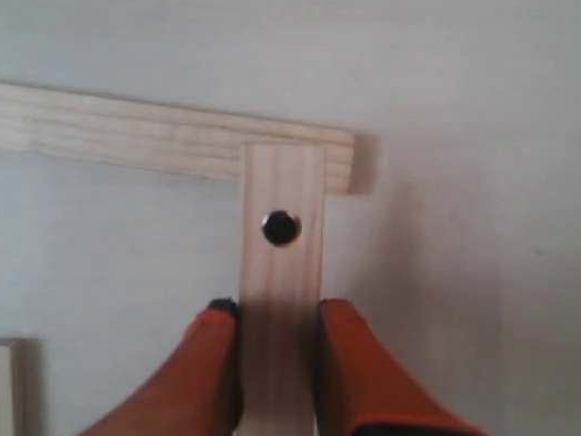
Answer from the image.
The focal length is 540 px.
Q: I need to know which of the spot at pixel (x=211, y=181) and the spot at pixel (x=282, y=180) is farther from the camera.
A: The spot at pixel (x=211, y=181)
Q: Distance of the holed wooden stick at (x=281, y=286) from the lens? (Unit: mm)
A: 105 mm
Q: Check whether the distance from the camera to the plain stick at (x=132, y=136) is below 91 mm. Return a boolean.
A: False
Q: If you stretched a string from the spot at pixel (x=297, y=153) straight to the spot at pixel (x=278, y=367), how long would it be? (Unit: mm)
A: 41 mm
